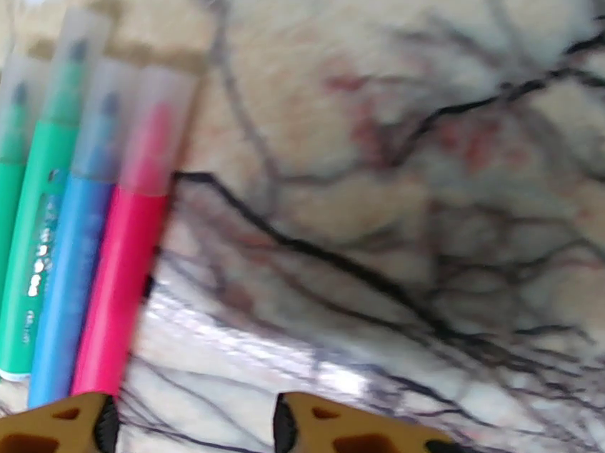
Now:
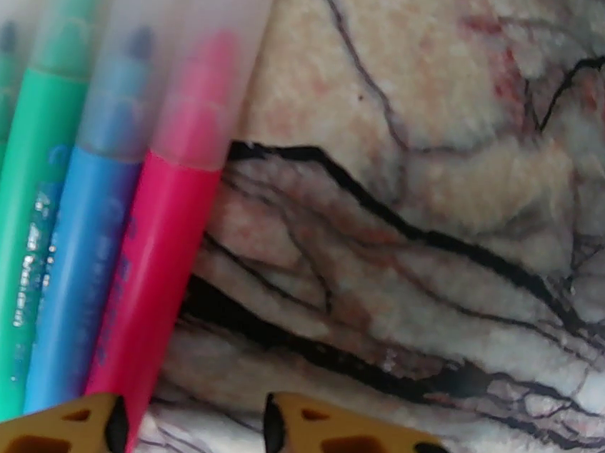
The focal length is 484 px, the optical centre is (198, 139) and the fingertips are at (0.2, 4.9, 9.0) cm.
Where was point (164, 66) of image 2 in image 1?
[125, 121]
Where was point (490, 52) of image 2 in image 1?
[350, 104]
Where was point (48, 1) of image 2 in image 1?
[50, 72]
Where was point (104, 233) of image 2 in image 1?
[89, 235]
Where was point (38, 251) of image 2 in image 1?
[46, 243]
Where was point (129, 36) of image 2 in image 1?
[103, 100]
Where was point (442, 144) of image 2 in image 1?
[306, 174]
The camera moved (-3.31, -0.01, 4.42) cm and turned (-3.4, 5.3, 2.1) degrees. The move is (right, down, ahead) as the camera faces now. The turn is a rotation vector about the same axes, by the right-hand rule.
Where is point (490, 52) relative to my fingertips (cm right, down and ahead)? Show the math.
In image 1: (350, 104)
Lens distortion: too large to triangulate
Depth ≈ 8.7 cm
Right of the camera ≈ 6.3 cm
Down from the camera ≈ -1.9 cm
From the fingertips = (right, down, depth) − fingertips = (6.3, -1.9, 8.7) − (0.2, 4.9, 9.0) = (6.1, -6.8, -0.3) cm
Between the fingers? no
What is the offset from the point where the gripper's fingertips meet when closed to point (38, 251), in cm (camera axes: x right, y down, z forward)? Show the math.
In image 1: (46, 243)
Lens distortion: too large to triangulate
Depth ≈ 9.6 cm
Right of the camera ≈ -3.4 cm
Down from the camera ≈ 2.4 cm
From the fingertips = (right, down, depth) − fingertips = (-3.4, 2.4, 9.6) − (0.2, 4.9, 9.0) = (-3.6, -2.5, 0.6) cm
Between the fingers? no
